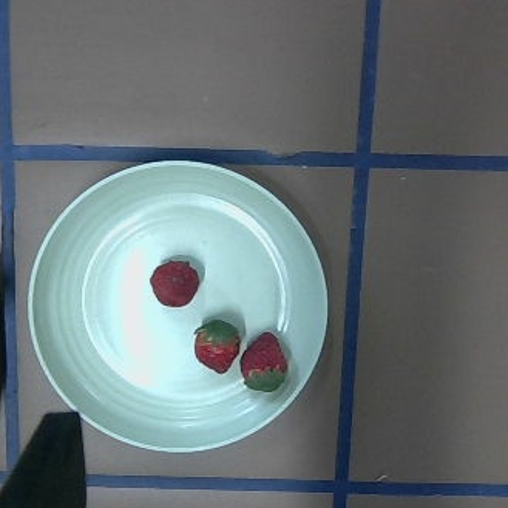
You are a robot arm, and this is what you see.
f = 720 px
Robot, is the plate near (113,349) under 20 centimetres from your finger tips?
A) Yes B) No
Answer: B) No
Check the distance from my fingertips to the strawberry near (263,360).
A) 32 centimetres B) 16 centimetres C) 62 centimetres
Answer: A) 32 centimetres
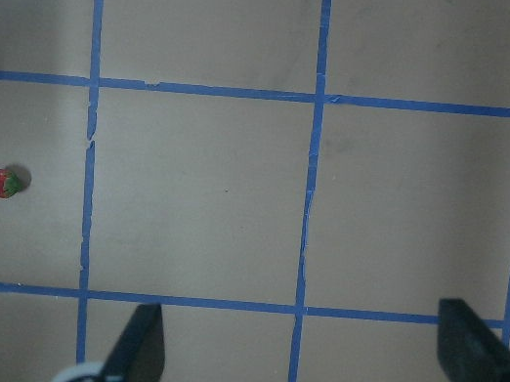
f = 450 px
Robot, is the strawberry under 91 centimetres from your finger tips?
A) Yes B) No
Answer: A) Yes
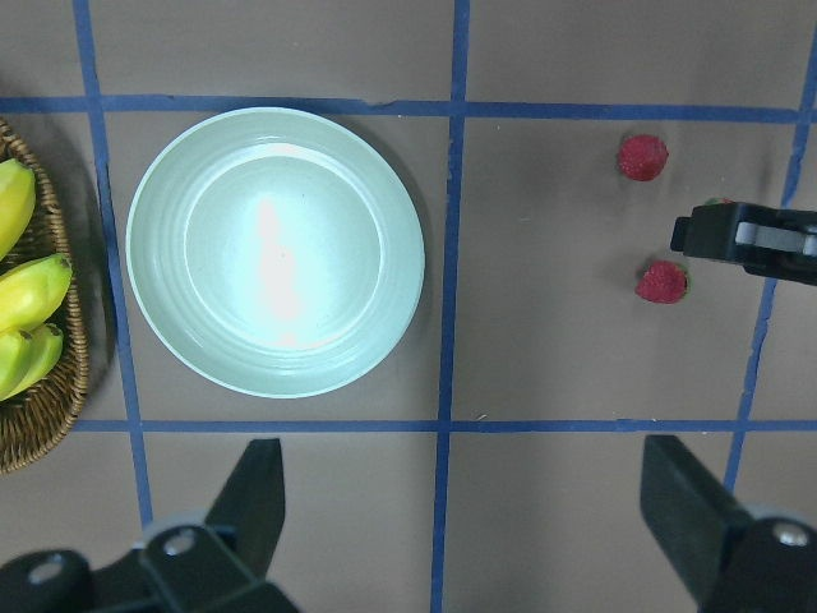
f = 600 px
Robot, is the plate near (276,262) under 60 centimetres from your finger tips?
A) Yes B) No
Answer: A) Yes
